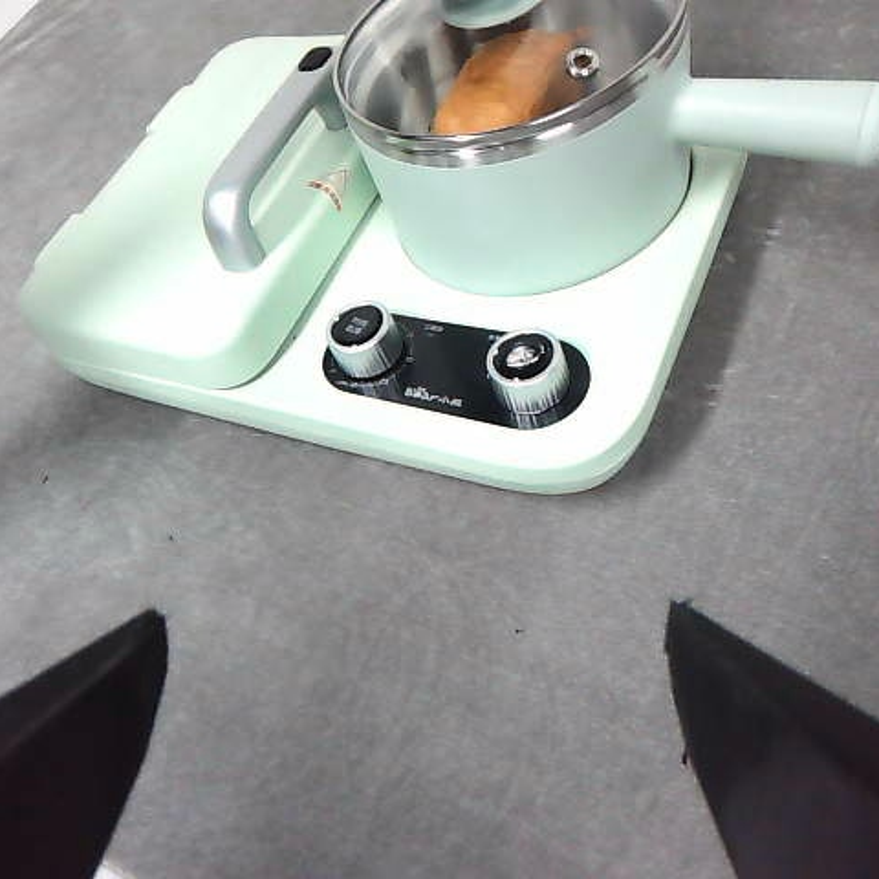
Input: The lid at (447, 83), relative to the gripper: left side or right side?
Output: right
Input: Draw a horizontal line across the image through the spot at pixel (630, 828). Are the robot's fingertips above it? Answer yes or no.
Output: yes
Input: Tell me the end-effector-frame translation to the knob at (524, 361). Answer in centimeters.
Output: 4.6 right, 2.6 down, 23.8 forward
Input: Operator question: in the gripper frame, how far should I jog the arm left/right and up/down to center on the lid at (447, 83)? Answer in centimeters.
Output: 1.5 right, 8.6 up
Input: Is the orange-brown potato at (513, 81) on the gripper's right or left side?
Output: right
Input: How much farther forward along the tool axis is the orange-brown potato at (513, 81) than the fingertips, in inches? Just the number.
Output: 11.1
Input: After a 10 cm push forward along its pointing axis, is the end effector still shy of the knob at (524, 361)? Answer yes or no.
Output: yes
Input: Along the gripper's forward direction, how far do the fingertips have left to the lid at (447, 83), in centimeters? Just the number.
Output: 32.3
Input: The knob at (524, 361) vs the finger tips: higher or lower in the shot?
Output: higher
